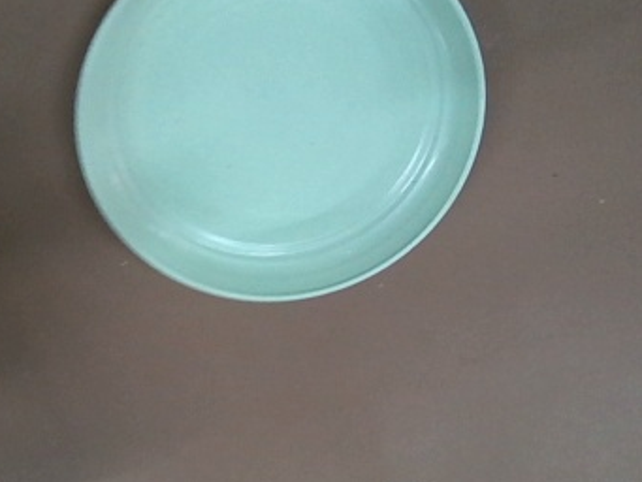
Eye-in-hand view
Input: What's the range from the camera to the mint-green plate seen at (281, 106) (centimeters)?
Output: 36.9 cm
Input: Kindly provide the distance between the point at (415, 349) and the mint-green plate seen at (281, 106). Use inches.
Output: 7.5 in
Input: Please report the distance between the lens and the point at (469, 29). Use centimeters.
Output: 35.4 cm
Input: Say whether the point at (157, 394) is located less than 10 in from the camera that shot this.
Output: No
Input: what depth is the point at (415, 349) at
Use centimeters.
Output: 47.7 cm
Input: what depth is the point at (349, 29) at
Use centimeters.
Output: 35.6 cm
